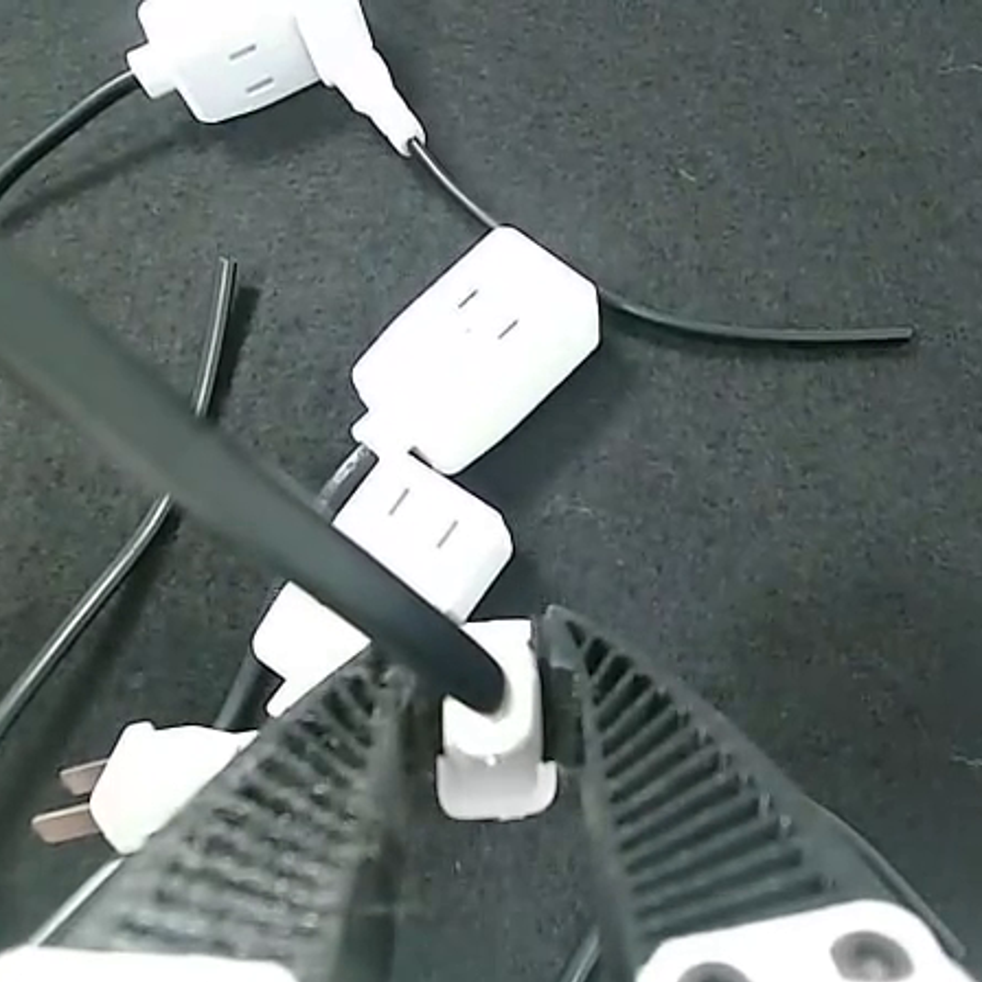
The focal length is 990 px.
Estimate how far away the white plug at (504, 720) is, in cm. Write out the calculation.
Physical size ≈ 1.2 cm
Endpoints: (441, 720), (542, 720)
Size in pixels = 542 - 441 = 101 px
Distance = focal length · physical size / size in pixels = 990 · 1.2 / 101 = 11.8 cm
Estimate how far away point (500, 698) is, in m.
0.115
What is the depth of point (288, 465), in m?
0.220
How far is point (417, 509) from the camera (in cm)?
18.9
